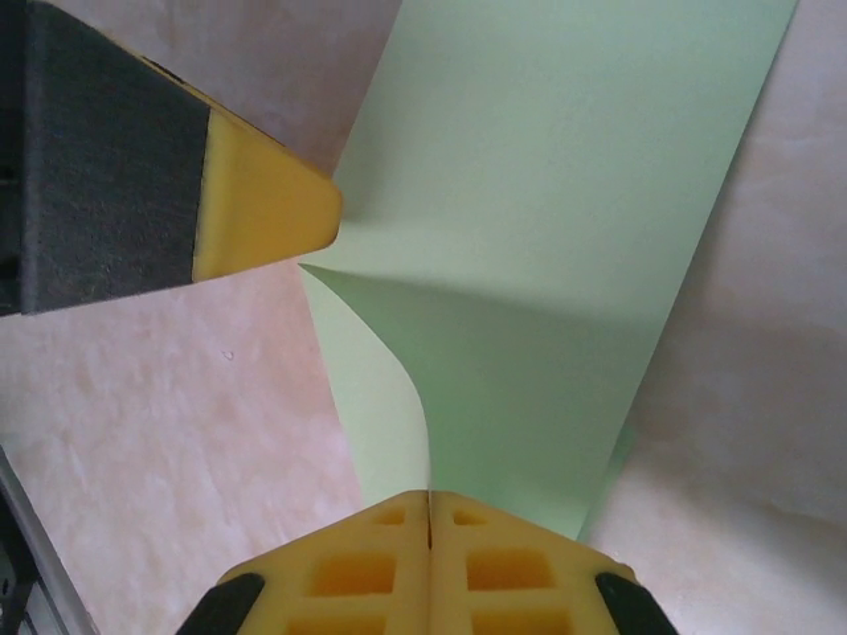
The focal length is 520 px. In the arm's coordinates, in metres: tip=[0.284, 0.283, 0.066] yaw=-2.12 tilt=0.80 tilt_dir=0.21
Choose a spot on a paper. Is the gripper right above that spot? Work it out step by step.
Paper: at (539, 152)
Where the gripper would land: (540, 473)
Offset right in the image ≈ 0.003 m
Offset up in the image ≈ 0.085 m
Image right, in the arm's axes = (cos(yaw), sin(yaw)) = (cos(-2.12), sin(-2.12)) = (-0.522, -0.853)
Image up, in the arm's axes = (-sin(yaw), cos(yaw)) = (0.853, -0.522)
Move = offset right · image right + offset up · image up = 0.003 · (-0.522, -0.853) + 0.085 · (0.853, -0.522) = (0.071, -0.047) m
Target = tip + move = (0.284, 0.283) + (0.071, -0.047) = (0.355, 0.236) m
Length of the move = √(0.071² + (-0.047)²) = 0.085 m
Lined up (within 0.02 m)? 0.085 ≥ 0.02, so no
